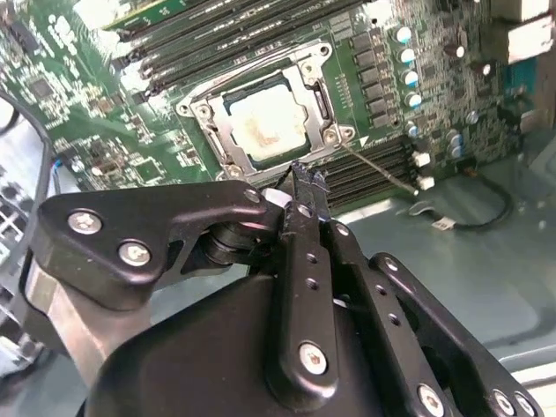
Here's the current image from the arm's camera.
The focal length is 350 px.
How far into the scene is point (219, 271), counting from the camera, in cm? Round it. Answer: 11 cm.
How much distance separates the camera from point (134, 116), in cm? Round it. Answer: 22 cm.
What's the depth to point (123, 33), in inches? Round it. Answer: 7 in.
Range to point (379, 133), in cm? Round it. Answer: 24 cm.
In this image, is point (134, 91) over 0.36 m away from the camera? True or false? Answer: False.
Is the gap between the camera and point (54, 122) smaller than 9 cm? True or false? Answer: False.
